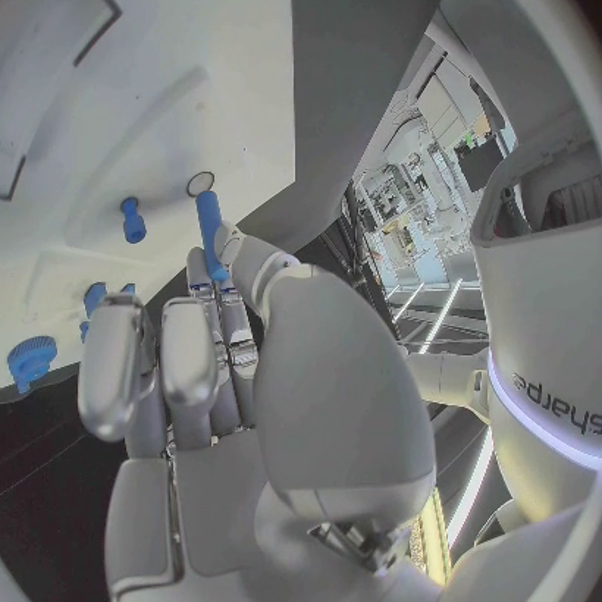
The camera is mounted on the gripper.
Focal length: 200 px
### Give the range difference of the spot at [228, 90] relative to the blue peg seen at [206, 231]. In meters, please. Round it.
-0.04 m.

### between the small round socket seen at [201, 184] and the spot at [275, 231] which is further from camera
The spot at [275, 231].

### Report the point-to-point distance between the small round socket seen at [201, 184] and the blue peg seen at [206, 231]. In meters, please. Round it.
0.03 m.

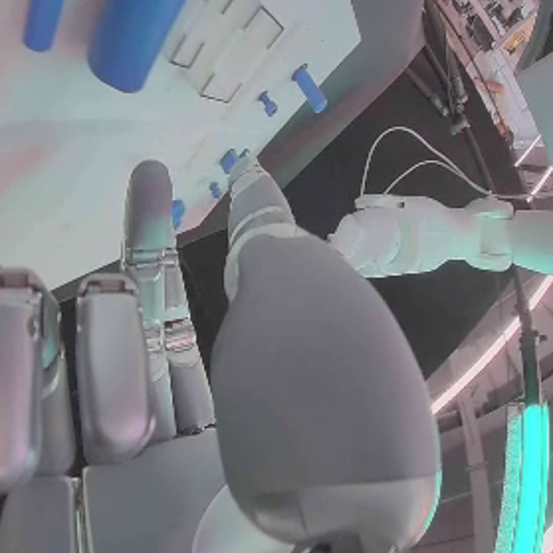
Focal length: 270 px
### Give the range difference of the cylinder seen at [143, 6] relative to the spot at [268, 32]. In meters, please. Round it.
-0.08 m.

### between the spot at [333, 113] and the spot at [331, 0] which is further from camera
The spot at [333, 113].

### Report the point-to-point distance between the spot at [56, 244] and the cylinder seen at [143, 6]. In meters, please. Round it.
0.21 m.

